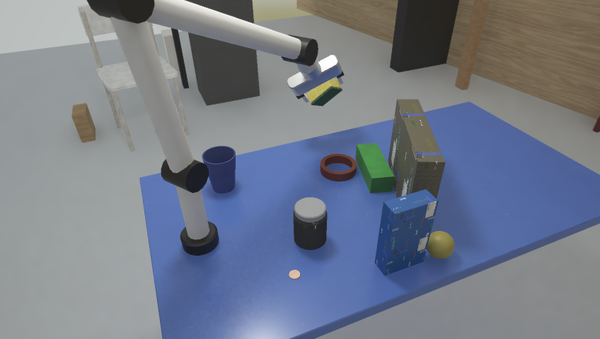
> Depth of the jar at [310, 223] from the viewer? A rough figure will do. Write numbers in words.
eighty centimetres
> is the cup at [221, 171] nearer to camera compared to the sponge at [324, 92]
yes
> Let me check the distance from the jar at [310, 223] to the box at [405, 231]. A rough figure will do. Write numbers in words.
nineteen centimetres
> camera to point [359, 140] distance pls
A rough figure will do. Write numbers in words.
one hundred twenty-one centimetres
